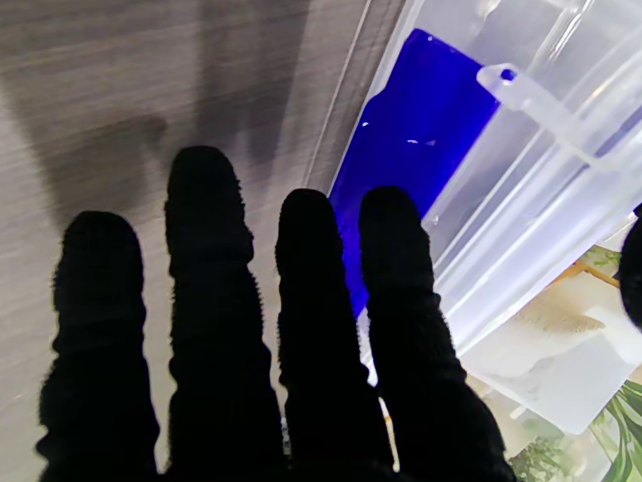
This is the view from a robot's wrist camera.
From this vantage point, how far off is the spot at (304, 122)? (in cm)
15.4 cm
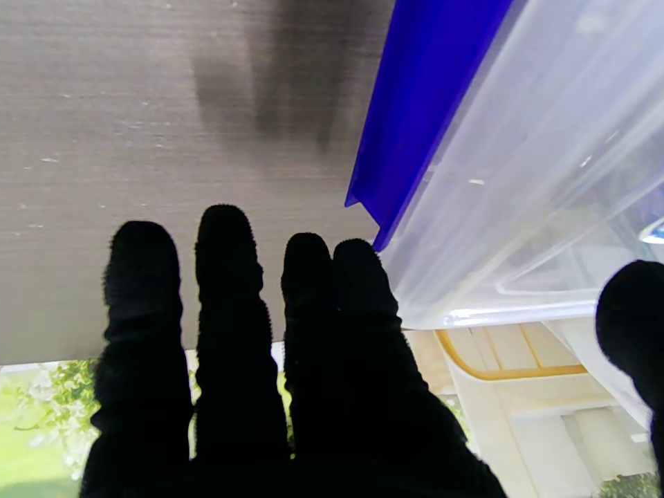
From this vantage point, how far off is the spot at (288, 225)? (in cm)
21.3 cm
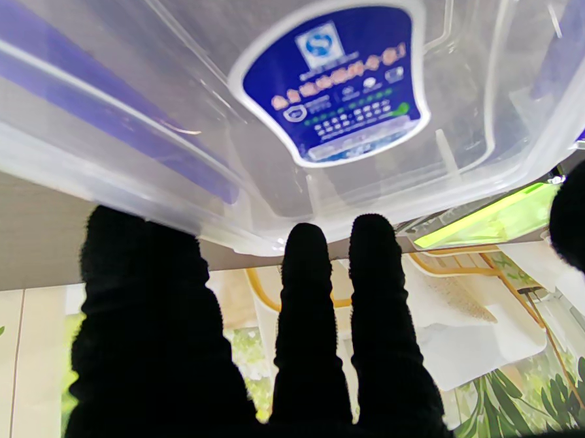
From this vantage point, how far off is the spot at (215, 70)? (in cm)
15.1 cm
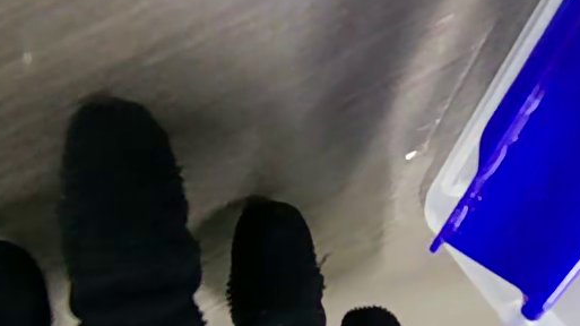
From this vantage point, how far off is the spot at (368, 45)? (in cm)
12.2 cm
